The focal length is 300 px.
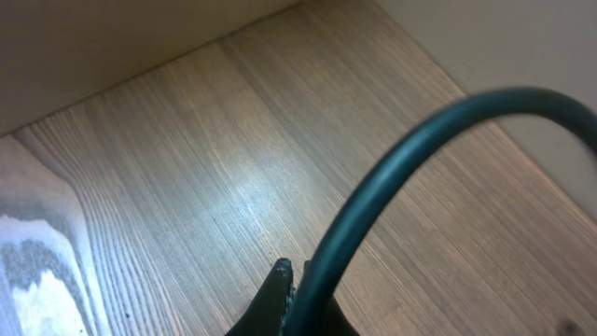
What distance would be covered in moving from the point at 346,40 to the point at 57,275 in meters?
0.531

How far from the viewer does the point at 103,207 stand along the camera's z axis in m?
0.391

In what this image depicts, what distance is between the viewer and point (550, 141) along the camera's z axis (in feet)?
1.306

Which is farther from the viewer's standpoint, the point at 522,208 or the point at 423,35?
the point at 423,35

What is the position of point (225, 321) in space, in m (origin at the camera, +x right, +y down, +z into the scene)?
(-0.085, 0.175, 0.344)

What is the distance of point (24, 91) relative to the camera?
0.383m

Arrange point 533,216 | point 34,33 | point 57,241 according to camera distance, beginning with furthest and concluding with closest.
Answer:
point 533,216 → point 57,241 → point 34,33

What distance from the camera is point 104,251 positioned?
0.370 m

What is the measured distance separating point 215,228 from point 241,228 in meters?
0.033

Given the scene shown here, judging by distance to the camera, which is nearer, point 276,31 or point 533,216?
point 533,216

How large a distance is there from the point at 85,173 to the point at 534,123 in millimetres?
614

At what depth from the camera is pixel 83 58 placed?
393mm

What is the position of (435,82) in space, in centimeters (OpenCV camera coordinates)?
(21.9, -13.9, 48.6)

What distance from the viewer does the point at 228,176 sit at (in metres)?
0.413

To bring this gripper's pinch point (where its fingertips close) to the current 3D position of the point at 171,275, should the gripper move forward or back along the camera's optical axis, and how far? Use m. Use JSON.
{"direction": "forward", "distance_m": 0.267}

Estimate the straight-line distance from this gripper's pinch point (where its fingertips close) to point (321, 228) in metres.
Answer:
0.299

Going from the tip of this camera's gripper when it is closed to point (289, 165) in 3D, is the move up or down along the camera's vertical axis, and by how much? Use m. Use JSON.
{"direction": "up", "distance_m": 0.038}

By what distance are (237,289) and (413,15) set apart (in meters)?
0.483

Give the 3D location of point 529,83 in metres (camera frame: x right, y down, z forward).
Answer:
(0.295, -0.109, 0.384)

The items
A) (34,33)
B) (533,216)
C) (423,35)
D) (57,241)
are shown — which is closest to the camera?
(34,33)

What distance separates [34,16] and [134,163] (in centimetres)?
19.2

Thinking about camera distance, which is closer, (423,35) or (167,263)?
(167,263)

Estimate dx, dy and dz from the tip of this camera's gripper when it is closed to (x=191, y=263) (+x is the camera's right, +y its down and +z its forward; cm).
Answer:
(-13.0, 8.2, 27.3)

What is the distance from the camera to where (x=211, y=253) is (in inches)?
14.70

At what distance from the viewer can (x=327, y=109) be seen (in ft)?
1.507

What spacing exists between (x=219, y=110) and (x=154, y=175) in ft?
0.431

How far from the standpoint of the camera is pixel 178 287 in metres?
0.357
